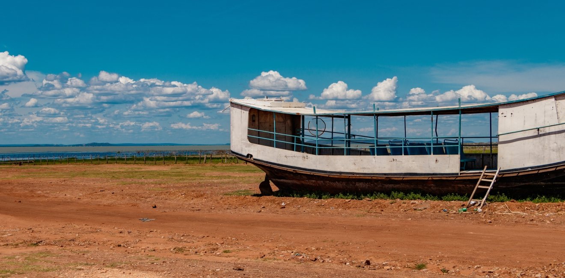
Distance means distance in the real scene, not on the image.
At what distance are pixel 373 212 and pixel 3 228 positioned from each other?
10.8m

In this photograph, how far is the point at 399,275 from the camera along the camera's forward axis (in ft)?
29.8

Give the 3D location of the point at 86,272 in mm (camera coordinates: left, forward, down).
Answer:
(3439, 9141, 2336)

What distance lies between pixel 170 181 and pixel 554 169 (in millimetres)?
21762

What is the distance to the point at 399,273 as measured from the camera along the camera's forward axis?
9.27 meters

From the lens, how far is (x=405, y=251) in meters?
10.9

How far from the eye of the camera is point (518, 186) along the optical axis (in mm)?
15500

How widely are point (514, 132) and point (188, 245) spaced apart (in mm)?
9603

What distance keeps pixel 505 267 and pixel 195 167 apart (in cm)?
3979

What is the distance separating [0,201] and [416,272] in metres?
18.5

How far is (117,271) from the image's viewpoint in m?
9.15

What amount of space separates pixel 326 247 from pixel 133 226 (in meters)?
6.27

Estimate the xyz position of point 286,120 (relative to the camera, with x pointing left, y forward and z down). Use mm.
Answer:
(-179, 20797, -725)

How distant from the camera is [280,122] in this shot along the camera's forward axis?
2066 cm

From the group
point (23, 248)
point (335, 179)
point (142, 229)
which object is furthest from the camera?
point (335, 179)

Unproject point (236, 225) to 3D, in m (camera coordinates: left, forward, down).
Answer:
(1.29, 14.68, 2.44)

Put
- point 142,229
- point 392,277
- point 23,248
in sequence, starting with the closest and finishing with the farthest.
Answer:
point 392,277 → point 23,248 → point 142,229

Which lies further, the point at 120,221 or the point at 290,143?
the point at 290,143

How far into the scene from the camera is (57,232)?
46.3ft

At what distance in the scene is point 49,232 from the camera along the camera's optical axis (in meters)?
14.0

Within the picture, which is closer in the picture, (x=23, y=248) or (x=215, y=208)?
(x=23, y=248)

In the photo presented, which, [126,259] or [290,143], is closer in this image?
[126,259]

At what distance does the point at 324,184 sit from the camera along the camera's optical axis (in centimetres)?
1864
